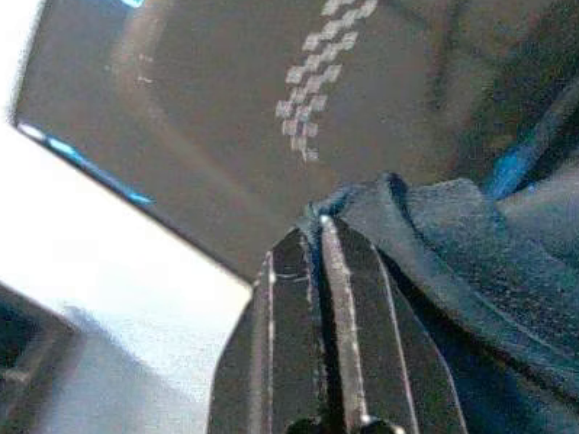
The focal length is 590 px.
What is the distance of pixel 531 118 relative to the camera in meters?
0.351

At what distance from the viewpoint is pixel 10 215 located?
0.457 meters

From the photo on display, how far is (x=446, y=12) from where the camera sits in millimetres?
331

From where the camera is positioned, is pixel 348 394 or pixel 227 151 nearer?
pixel 348 394

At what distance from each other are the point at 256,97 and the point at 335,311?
0.840ft

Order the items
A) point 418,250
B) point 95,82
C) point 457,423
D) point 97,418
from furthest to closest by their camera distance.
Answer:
point 97,418 → point 95,82 → point 418,250 → point 457,423

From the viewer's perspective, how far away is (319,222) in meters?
0.098

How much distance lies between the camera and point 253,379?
2.84 inches

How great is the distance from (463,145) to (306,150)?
9.2cm

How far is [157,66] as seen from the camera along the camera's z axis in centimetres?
31.0

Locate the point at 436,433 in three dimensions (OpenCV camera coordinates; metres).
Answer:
(0.016, 0.023, 0.067)

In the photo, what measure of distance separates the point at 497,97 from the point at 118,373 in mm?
356

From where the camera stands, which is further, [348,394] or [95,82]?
[95,82]

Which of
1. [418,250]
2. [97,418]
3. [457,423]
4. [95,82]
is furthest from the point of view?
[97,418]

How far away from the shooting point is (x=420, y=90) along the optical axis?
0.338m

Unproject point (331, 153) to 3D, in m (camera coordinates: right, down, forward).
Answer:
(0.024, -0.037, 0.338)

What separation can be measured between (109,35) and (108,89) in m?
0.029

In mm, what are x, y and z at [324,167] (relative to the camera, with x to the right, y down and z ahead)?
(20, -29, 339)

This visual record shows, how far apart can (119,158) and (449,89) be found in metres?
0.192

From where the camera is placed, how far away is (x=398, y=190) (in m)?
0.108

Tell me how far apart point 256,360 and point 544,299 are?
2.18 inches

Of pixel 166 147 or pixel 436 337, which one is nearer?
pixel 436 337

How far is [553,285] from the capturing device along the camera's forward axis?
0.342 ft
